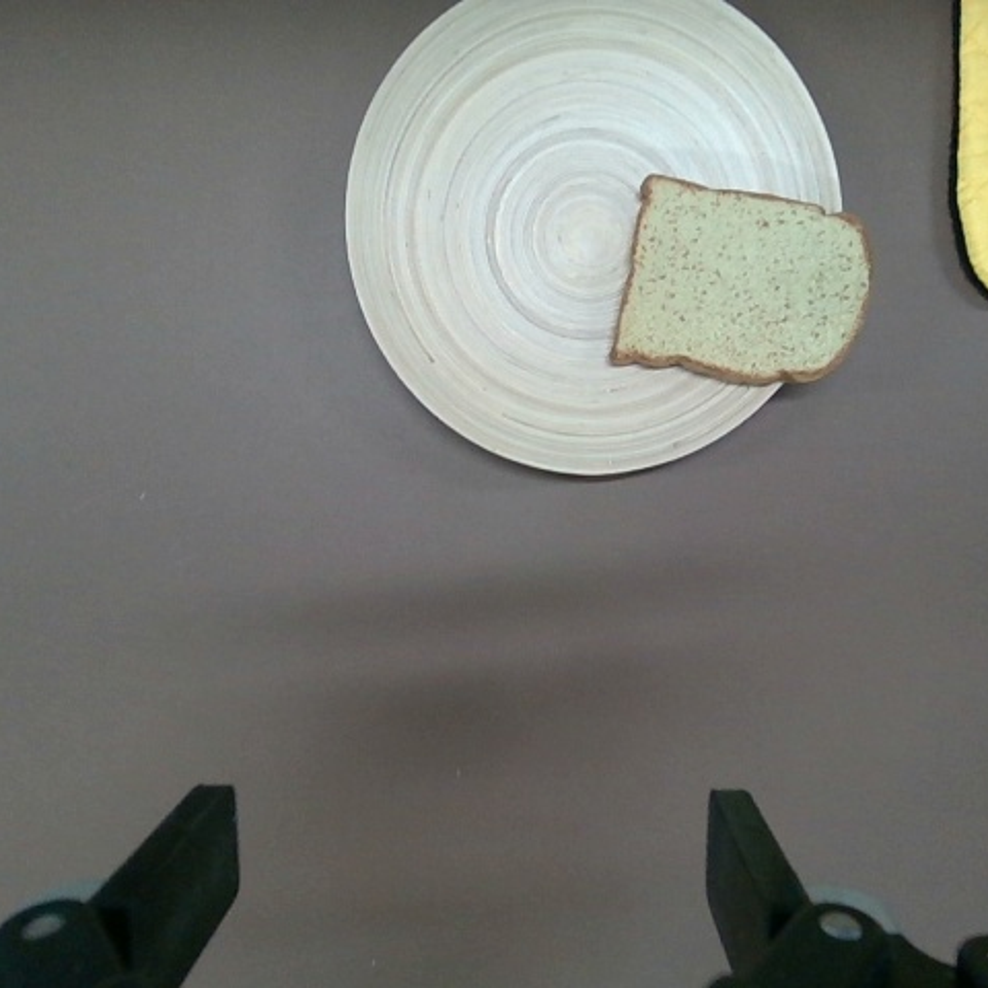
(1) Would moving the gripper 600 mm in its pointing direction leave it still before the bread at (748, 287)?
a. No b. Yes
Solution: a.
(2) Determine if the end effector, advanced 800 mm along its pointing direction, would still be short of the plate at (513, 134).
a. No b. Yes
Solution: a.
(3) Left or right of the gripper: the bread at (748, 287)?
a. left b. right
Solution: b.
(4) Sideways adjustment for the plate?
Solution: right by 1 mm
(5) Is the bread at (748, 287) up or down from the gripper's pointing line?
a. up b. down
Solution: a.
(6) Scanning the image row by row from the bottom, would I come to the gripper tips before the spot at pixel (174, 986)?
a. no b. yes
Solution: a.
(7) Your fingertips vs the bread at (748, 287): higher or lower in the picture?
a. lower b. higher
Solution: a.
